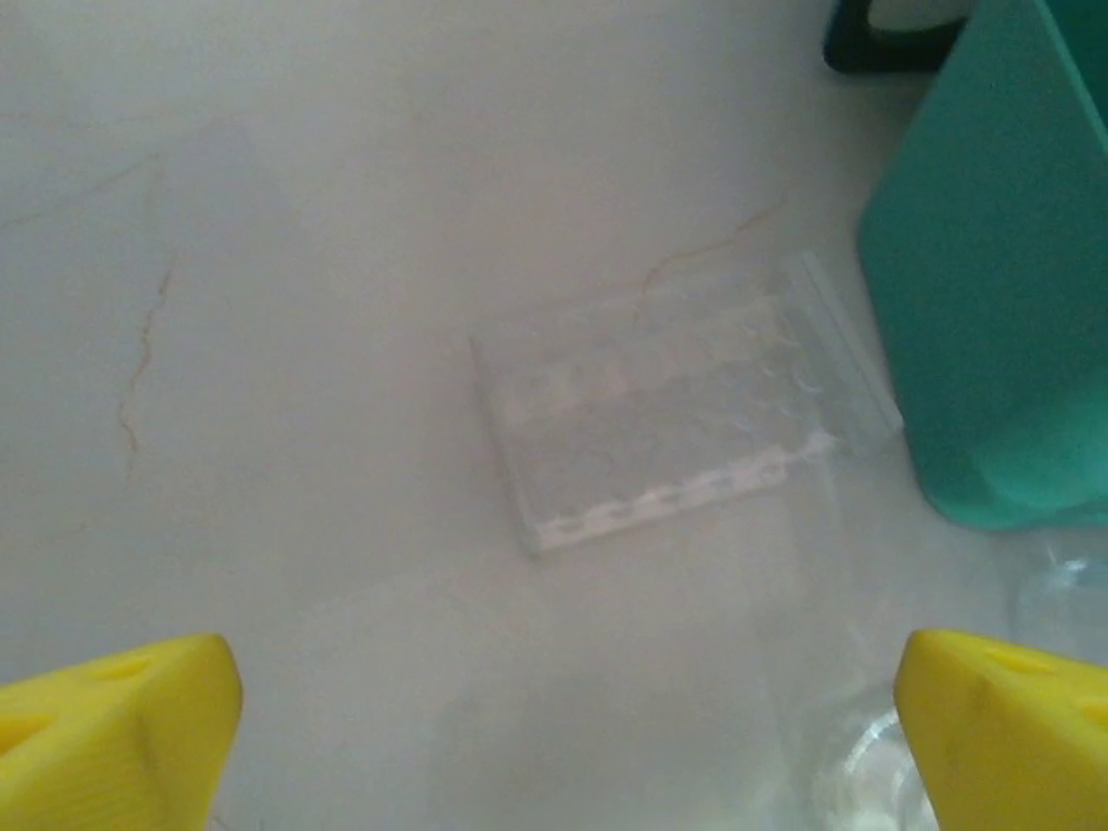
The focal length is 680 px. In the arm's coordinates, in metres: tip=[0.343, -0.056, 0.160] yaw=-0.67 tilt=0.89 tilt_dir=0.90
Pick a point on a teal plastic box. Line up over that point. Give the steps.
Teal plastic box: at (982, 241)
Going straight down, the gripper lands at: (567, 705)
Gap right in the image ≈ 0.127 m
Gap up in the image ≈ 0.125 m
Image right, in the arm's axes = (cos(yaw), sin(yaw)) = (cos(-0.67), sin(-0.67)) = (0.784, -0.621)
Image up, in the arm's axes = (-sin(yaw), cos(yaw)) = (0.621, 0.784)
Move = gap right · image right + gap up · image up = 0.127 · (0.784, -0.621) + 0.125 · (0.621, 0.784) = (0.177, 0.019) m
New position = tip + move = (0.343, -0.056) + (0.177, 0.019) = (0.520, -0.037) m
Distance to move = √(0.177² + 0.019²) = 0.178 m
Lined up to begin with (within 0.02 m)? 0.178 ≥ 0.02, so no
